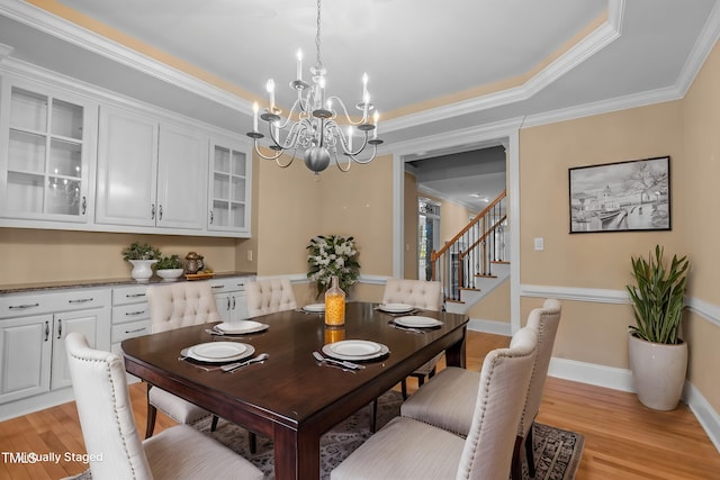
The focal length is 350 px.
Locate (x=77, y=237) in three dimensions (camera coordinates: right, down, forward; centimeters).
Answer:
(-251, -2, 310)

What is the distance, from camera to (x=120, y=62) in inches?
96.3

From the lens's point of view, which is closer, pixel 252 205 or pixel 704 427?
pixel 704 427

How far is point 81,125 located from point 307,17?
81.6 inches

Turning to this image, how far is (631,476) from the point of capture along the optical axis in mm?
1819

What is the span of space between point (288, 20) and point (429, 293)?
7.09 feet

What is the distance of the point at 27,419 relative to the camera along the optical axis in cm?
239

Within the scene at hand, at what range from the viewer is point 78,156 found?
2.84 meters

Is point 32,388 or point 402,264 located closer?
point 32,388

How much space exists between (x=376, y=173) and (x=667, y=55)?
291 centimetres

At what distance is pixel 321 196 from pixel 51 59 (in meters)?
3.09

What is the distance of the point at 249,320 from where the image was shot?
6.74 ft

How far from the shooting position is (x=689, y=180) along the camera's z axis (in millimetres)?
2637

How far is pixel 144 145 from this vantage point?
10.5ft

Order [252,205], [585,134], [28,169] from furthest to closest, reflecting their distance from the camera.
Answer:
[252,205] > [585,134] > [28,169]

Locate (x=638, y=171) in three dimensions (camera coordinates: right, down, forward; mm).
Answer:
(2335, -576, 2926)

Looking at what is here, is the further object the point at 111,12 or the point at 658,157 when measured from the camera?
the point at 658,157

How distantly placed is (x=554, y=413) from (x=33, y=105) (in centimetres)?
449

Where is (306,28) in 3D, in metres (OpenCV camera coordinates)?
(-0.36, -1.44, 2.38)

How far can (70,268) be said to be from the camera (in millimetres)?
3059

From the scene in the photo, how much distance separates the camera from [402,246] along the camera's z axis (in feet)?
14.3

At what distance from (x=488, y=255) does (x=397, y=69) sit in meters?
3.78

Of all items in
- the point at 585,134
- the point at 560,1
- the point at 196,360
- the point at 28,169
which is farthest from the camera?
the point at 585,134
